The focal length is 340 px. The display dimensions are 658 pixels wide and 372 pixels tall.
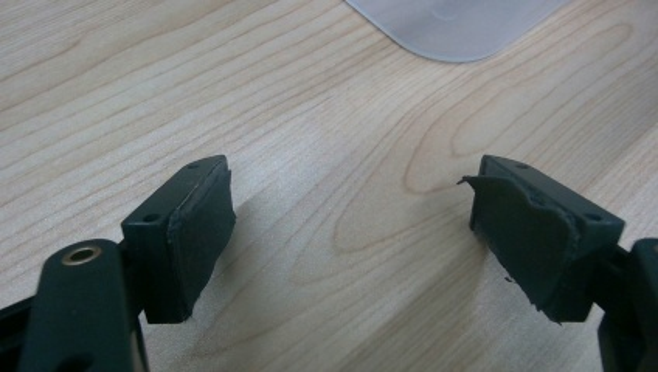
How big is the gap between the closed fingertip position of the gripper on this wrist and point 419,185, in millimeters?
20

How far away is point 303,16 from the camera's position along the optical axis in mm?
142

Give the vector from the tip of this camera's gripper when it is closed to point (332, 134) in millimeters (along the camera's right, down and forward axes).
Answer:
(-9, -20, 6)

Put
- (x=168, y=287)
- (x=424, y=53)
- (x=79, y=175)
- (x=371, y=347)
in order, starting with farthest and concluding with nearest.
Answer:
1. (x=424, y=53)
2. (x=79, y=175)
3. (x=371, y=347)
4. (x=168, y=287)

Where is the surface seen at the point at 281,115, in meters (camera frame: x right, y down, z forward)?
(-0.017, -0.025, 0.121)

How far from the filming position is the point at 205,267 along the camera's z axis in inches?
3.02

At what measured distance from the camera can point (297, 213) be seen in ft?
0.346

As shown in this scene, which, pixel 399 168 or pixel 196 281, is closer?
pixel 196 281

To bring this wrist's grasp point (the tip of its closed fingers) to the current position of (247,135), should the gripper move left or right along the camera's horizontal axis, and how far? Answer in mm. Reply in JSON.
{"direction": "left", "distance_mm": 38}

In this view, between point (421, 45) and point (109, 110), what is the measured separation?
0.121m

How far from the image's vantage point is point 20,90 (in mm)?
125

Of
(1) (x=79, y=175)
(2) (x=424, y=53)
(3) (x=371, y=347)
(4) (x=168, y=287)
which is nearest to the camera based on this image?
(4) (x=168, y=287)

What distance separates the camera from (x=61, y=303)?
0.170 ft

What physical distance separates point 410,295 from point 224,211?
56mm

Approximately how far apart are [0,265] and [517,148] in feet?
0.548

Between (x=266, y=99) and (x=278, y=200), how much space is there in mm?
41

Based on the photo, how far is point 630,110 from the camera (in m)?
0.123

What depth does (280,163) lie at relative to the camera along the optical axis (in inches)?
4.44

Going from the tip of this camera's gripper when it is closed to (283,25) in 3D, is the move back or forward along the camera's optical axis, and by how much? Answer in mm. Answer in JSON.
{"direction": "forward", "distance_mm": 28}

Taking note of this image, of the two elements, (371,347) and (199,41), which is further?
(199,41)

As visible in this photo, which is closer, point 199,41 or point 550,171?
point 550,171

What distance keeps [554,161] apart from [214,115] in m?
0.119

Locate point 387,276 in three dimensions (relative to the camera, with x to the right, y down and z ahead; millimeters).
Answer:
(17, 26, 98)

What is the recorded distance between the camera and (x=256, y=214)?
0.345 ft

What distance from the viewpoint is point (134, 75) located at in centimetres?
12.8

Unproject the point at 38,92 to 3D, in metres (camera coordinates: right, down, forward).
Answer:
(-0.109, -0.035, 0.125)

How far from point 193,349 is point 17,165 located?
0.288 ft
